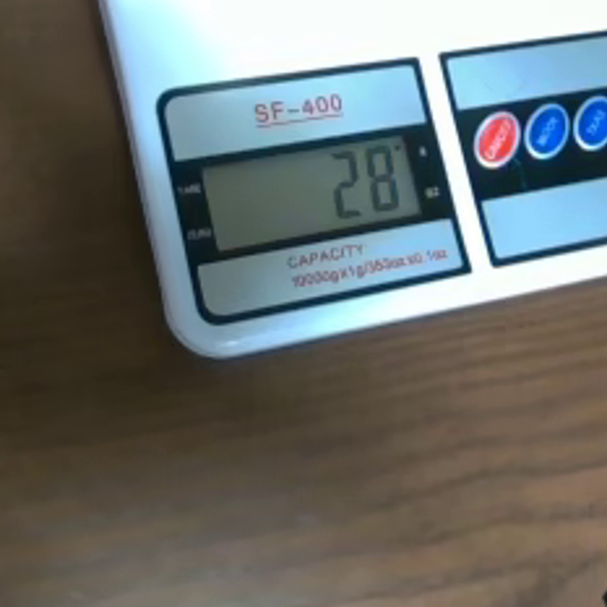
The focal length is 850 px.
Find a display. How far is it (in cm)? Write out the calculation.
Position in the image: (332, 188)
Edge pixels: (208, 210), (411, 173)
Apparent size = sqrt((411 - 208)^2 + (210 - 173)^2) = 206 px
True size: about 5.1 cm
Distance = focal length * true size / apparent size = 850 * 5.1 / 206 = 21.0 cm
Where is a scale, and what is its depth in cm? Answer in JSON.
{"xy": [418, 136], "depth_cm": 20.8}
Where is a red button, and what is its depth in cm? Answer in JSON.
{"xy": [501, 128], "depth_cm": 21.3}
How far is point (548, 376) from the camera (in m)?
0.216
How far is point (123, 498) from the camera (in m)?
0.190
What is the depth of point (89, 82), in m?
0.218
